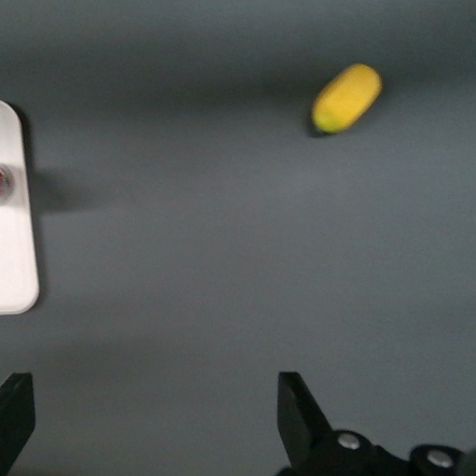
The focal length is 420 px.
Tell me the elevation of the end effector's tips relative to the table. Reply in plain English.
The fingertips are 0.370 m off the table.
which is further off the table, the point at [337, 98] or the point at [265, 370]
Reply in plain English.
The one that's higher is the point at [337, 98].
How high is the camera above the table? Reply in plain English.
The camera is 0.518 m above the table.
